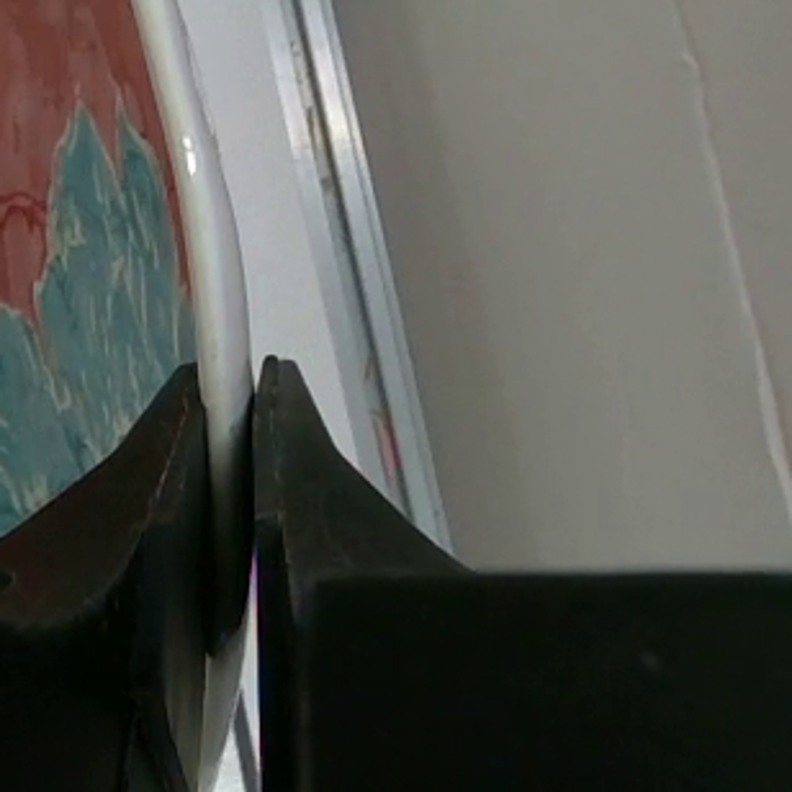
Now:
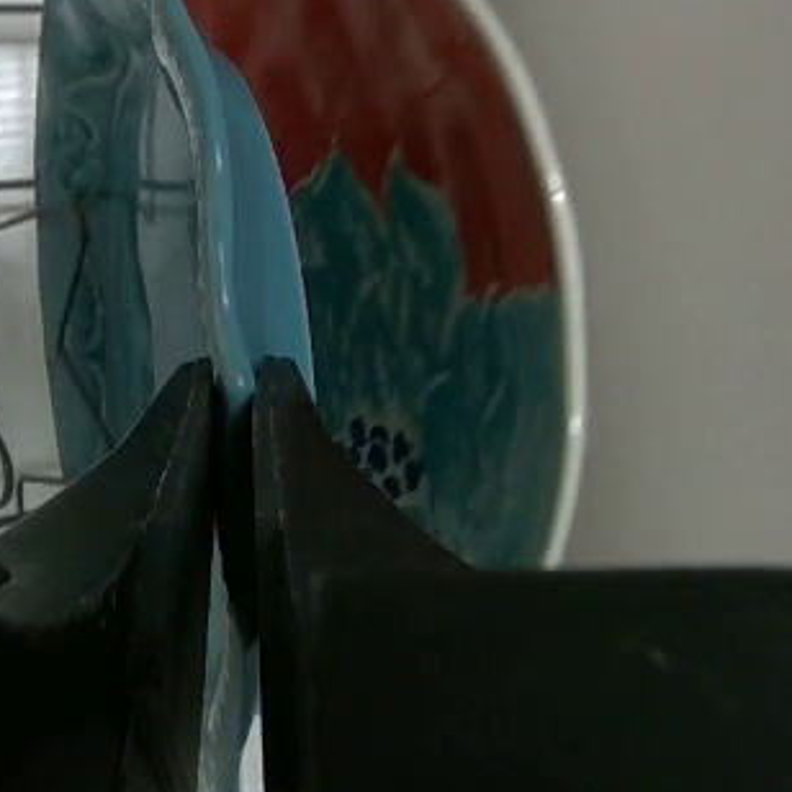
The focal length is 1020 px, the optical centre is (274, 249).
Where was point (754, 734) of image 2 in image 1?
on the gripper
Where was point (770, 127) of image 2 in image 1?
[626, 102]
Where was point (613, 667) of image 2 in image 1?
on the gripper
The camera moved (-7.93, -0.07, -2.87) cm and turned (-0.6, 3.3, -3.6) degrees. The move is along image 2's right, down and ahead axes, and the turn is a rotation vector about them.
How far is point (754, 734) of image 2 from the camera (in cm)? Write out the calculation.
Same point in image 1: it moves with the camera, so can't triangulate
Depth by eye ≈ 3.0 cm
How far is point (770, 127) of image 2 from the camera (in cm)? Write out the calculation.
Same point in image 1: (626, 102)
Lens distortion: small
Without the rotation = (626, 102) rotated by (0.6, -3.3, 3.6) degrees = (571, 114)
Parallax in x = 571 - 770 = -199 px
Pixels from centre = 571 - 274 = 297 px
Depth = (focal length * move right - pixels from centre * move ahead) / parallax = (1020 * (-7.93) - 297 * (-2.87)) / (-199) = (-8088.6 - (-852.39)) / (-199) = -7236.21 / (-199) = 36.4 cm
